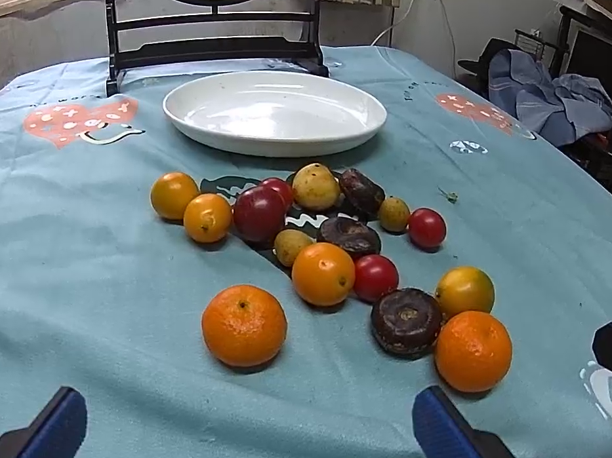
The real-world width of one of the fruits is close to 3.8 cm.
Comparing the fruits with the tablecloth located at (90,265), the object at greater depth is the tablecloth.
